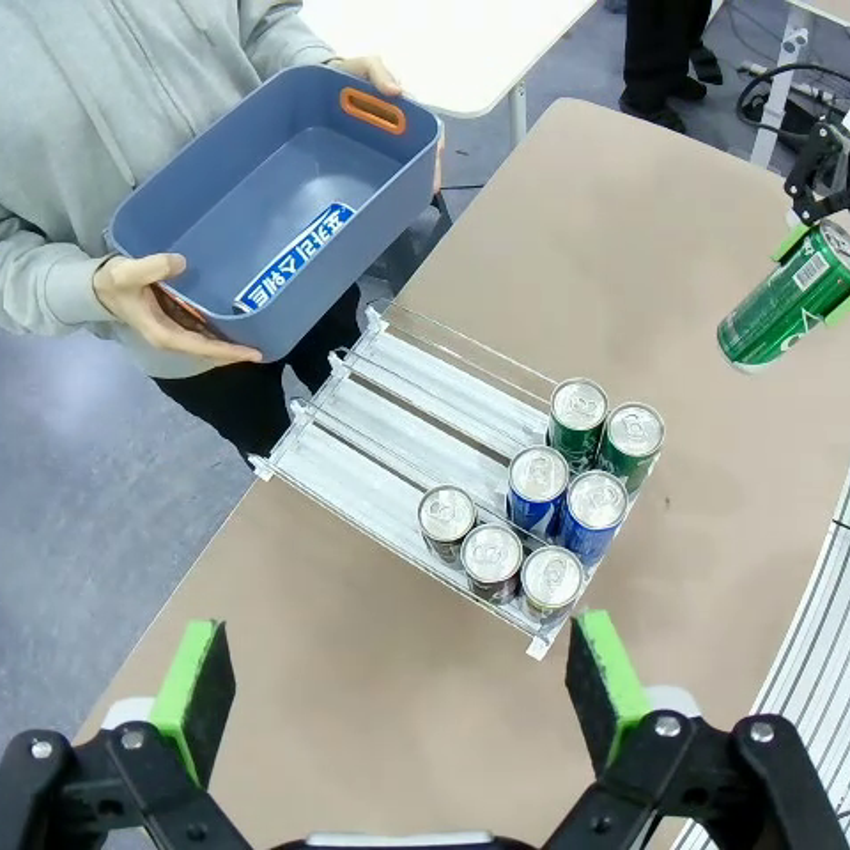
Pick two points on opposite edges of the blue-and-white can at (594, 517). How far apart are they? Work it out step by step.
Physical size ≈ 4.8 cm
Edges: (565, 502), (615, 529)
Size in the image = √((615 − 565)² + (529 − 502)²) = 57 px
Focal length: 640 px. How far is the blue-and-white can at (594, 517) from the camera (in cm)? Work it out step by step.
Distance = focal length × physical size ÷ size in the image = 640 × 4.8 ÷ 57 = 53.9 cm
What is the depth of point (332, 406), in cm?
74.4
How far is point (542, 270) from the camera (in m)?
0.785
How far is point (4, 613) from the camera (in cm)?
166.4
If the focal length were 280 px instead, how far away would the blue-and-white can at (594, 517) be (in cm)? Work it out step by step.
Distance = focal length × physical size ÷ size in the image = 280 × 4.8 ÷ 57 = 23.6 cm
